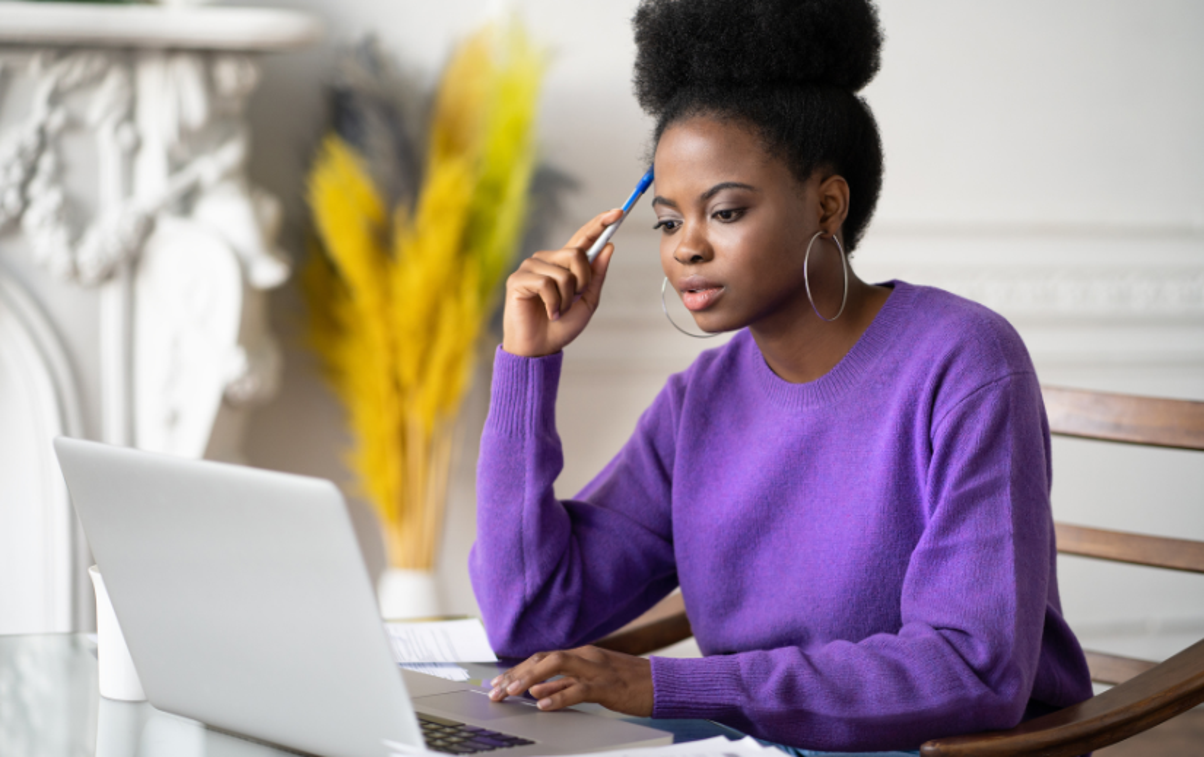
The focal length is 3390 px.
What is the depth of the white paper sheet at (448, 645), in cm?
299.2
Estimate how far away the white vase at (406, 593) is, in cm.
396.2
